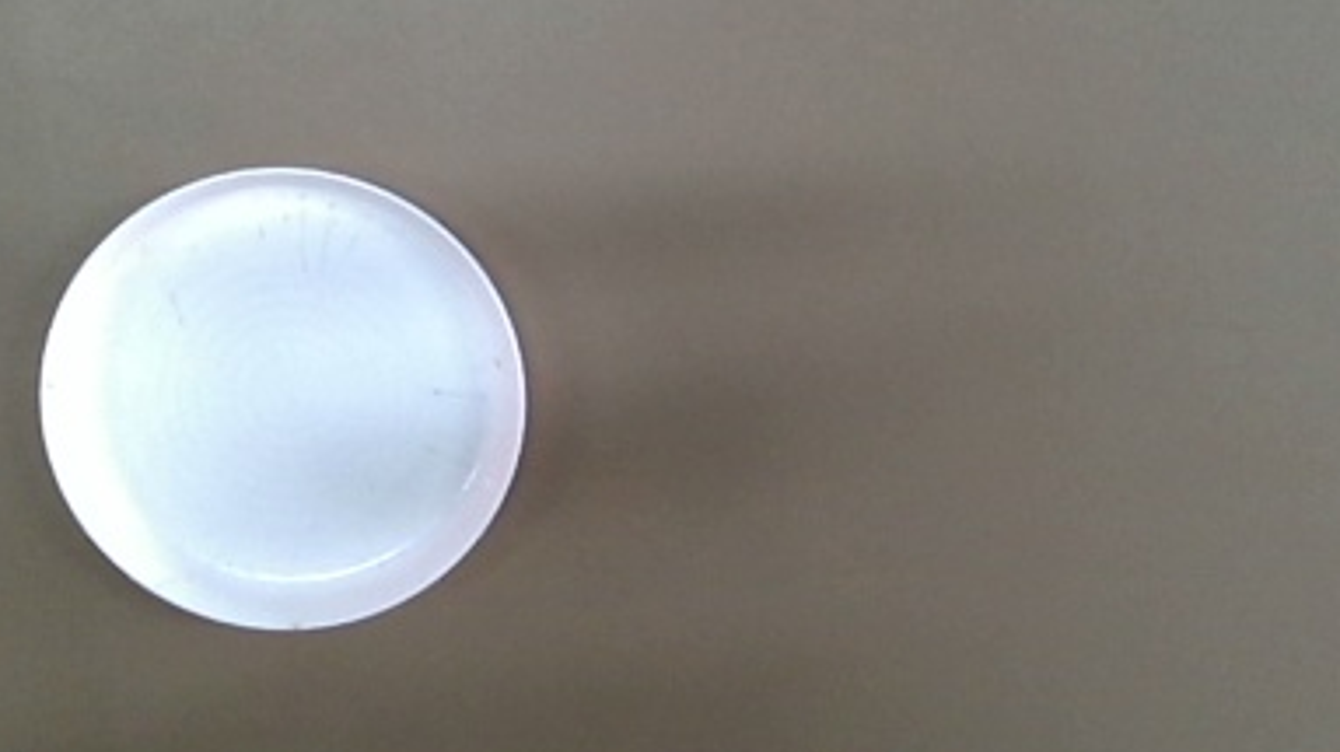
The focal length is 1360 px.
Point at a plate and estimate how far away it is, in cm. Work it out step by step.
Position in the image: (281, 355)
Endpoints: (40, 398), (523, 398)
Apparent size = 523 − 40 = 483 px
Physical size ≈ 18.5 cm
Depth = focal length × physical size ÷ apparent size = 1360 × 18.5 ÷ 483 = 52.1 cm
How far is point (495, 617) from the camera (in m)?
0.564
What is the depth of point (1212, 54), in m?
0.539
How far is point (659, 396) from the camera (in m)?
0.550
